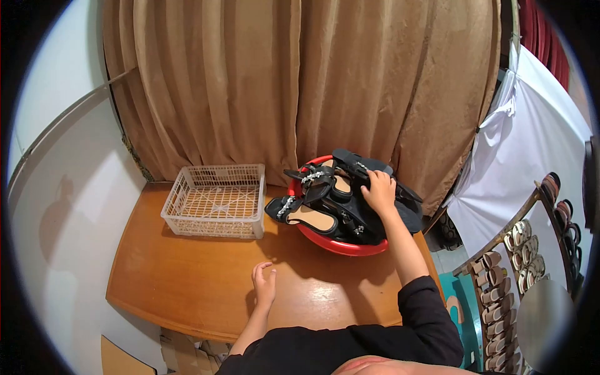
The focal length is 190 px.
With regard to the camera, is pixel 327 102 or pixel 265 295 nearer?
pixel 265 295

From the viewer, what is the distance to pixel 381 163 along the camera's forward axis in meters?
0.815

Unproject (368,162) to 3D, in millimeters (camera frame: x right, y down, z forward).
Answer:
(269, -96, 775)

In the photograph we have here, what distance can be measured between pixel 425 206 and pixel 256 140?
97.2cm

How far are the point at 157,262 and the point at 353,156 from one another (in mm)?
955

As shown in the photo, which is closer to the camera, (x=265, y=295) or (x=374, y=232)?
(x=265, y=295)

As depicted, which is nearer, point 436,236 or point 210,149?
point 210,149

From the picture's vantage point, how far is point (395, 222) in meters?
0.415

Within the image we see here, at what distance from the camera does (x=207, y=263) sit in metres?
0.643

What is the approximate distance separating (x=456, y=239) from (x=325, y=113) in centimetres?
158.4

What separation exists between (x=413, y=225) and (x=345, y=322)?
396 mm

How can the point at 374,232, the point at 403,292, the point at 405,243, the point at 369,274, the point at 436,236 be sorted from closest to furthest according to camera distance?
the point at 403,292, the point at 405,243, the point at 374,232, the point at 369,274, the point at 436,236

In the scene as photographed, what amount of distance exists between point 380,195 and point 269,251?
0.483m

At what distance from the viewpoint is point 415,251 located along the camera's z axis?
0.370 metres

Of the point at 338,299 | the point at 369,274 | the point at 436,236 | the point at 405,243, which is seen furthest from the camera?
the point at 436,236

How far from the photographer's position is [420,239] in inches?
30.00

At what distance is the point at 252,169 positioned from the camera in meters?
0.882

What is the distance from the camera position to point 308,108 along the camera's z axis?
2.196ft

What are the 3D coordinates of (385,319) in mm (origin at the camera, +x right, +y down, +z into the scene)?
(283, 471, 508)

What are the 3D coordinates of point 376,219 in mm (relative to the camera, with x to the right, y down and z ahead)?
(204, 99, 518)

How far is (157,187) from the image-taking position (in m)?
0.950

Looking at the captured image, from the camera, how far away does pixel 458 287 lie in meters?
0.704

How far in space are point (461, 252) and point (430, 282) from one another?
75.64 inches
